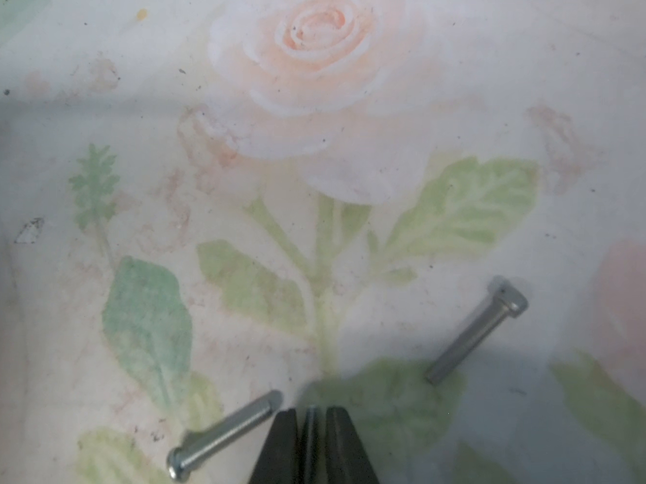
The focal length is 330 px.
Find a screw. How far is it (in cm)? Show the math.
Position in the image: (509, 303)
Edges: (442, 380), (518, 290)
Span in the image = sqrt((518 - 442)**2 + (380 - 290)**2) = 118 px
Physical span ~ 3.4 cm
Distance from the camera = focal length * physical span / span in the image = 330 * 3.4 / 118 = 9.5 cm
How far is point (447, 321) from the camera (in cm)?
10.3
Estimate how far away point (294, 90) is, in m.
0.134
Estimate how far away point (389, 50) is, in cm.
13.3
